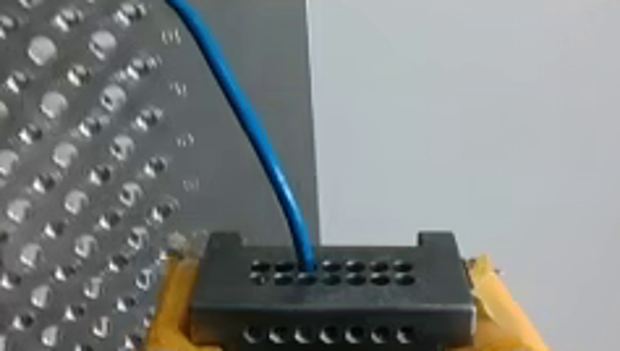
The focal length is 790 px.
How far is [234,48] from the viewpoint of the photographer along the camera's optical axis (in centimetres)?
28.2

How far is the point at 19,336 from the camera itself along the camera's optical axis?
32.0cm

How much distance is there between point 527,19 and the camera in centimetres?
106.7

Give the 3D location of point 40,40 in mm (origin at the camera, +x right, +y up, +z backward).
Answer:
(-91, 45, -267)

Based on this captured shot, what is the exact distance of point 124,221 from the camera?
30.5 cm

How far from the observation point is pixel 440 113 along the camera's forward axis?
1.101 meters

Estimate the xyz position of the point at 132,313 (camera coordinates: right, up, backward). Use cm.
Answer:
(-7.3, -5.7, -32.6)

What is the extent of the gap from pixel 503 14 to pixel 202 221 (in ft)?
2.740

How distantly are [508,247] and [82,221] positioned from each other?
1.014 metres

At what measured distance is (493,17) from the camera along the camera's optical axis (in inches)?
41.47

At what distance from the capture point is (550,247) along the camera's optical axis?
4.091ft

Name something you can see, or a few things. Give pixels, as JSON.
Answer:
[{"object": "grey holed block", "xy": [330, 294]}]

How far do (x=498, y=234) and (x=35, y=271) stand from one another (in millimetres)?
992

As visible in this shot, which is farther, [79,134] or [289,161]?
[289,161]

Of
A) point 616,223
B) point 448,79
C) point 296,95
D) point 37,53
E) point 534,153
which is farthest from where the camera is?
point 616,223

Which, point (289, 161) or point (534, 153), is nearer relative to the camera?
point (289, 161)

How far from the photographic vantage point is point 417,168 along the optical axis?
113.1 centimetres

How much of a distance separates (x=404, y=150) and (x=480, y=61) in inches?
6.33
